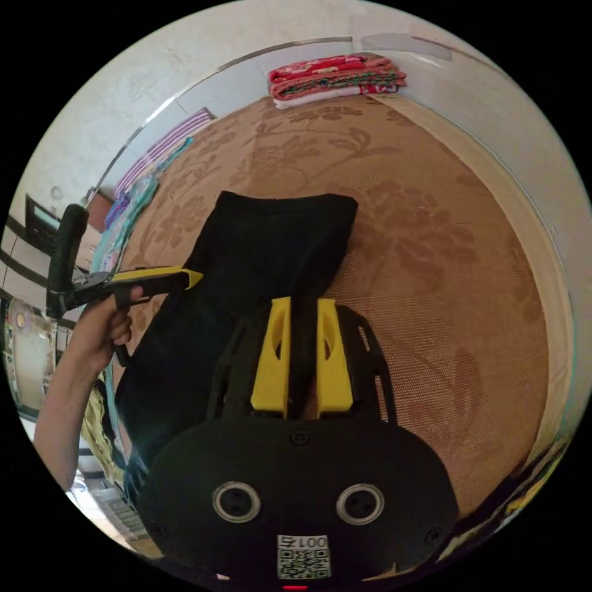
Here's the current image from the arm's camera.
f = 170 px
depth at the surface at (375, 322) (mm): 171
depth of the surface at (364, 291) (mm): 182
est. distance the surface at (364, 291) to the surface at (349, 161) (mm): 246
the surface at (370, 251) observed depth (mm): 191
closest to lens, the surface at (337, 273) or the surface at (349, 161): surface at (337, 273)
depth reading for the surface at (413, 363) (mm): 147
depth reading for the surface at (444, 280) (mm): 155
